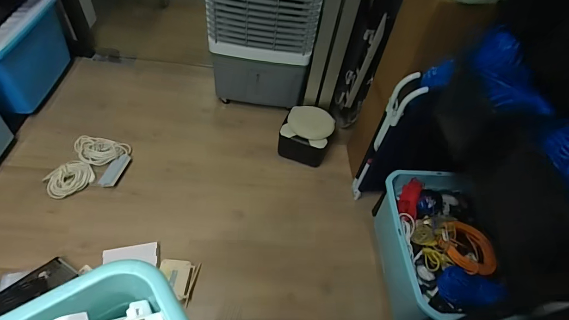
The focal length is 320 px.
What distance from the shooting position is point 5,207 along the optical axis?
151.7 centimetres

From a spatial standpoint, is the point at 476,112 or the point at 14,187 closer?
the point at 476,112

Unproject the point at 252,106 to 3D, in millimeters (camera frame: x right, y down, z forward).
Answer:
(-207, -353, 2108)

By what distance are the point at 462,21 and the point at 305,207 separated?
1.05 m

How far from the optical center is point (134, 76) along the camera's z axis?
2.22 m

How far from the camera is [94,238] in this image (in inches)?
58.19

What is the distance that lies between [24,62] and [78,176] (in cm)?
68.9

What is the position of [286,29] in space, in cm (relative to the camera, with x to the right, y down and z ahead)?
(0.8, -67.1, 165.2)

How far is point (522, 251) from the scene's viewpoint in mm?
1030

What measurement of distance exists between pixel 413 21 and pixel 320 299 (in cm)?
126.5

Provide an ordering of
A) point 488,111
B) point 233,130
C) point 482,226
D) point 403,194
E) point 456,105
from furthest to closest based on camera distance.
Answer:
point 233,130 → point 403,194 → point 482,226 → point 456,105 → point 488,111

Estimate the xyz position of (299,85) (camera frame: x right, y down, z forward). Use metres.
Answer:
(0.084, -0.429, 1.861)

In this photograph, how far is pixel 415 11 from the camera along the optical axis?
1228 mm

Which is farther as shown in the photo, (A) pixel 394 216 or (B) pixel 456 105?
(A) pixel 394 216

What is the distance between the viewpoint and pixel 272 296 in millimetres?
1437

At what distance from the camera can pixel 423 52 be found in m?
1.24

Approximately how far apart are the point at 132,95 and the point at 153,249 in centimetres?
110.4

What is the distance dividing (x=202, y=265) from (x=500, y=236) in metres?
1.19

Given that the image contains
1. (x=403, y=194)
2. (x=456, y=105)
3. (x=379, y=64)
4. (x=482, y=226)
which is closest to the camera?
(x=456, y=105)

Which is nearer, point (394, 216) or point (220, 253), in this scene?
point (394, 216)

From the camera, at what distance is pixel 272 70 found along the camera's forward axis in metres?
1.81

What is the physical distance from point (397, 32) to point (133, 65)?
178.4cm

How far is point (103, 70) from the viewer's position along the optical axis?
2.19 meters
